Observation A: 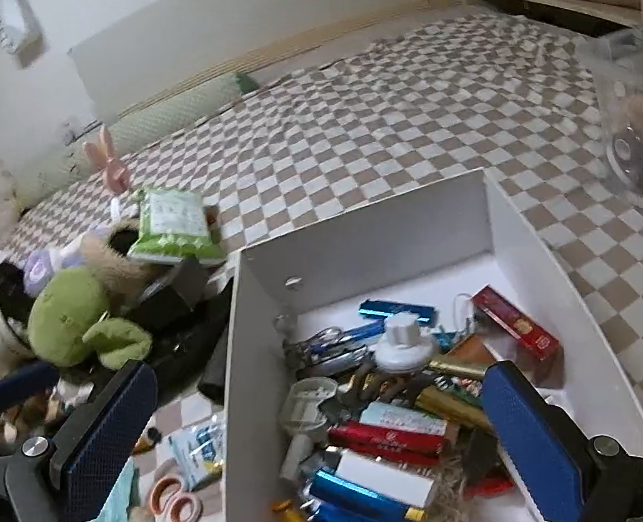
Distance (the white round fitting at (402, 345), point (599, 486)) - 257 mm
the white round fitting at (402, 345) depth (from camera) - 307 mm
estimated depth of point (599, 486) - 52 mm
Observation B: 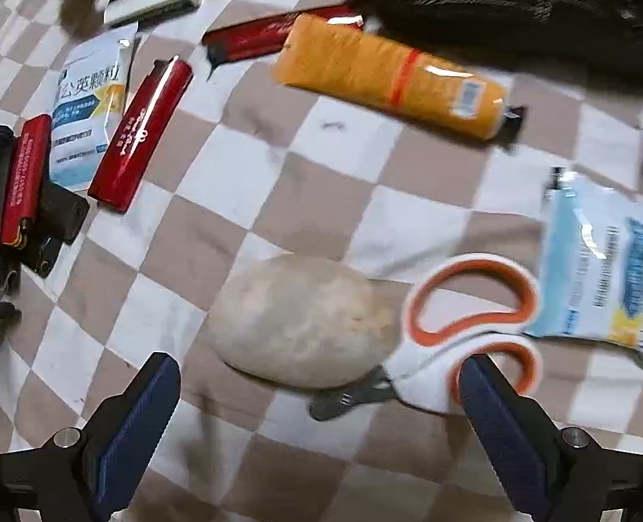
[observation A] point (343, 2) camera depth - 1095 mm
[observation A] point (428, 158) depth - 592 mm
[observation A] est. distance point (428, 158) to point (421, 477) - 501 mm
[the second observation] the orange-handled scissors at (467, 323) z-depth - 135 mm
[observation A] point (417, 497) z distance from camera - 197 mm
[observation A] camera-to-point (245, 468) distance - 246 mm
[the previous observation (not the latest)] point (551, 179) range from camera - 473 mm
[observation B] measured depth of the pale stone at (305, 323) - 127 mm
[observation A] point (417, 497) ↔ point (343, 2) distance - 1353 mm
